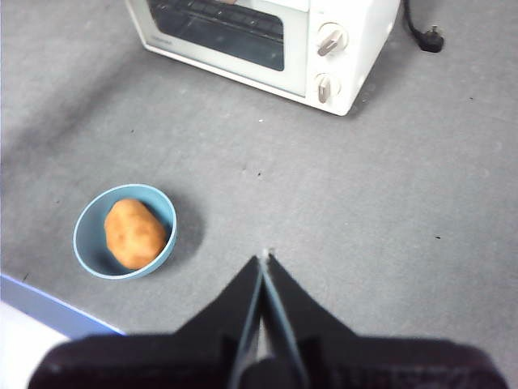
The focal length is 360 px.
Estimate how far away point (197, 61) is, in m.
0.595
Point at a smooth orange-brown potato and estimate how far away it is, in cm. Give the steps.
Position in the image: (135, 235)
Opposite edges: (109, 211), (155, 257)
Apparent size = √((155 − 109)² + (257 − 211)²) = 65 px
True size ≈ 8.2 cm
Depth = focal length × true size / apparent size = 360 × 8.2 / 65 = 45.4 cm
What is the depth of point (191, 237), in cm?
48.2
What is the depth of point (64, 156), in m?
0.555
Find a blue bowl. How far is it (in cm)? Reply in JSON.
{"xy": [94, 255], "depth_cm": 44.3}
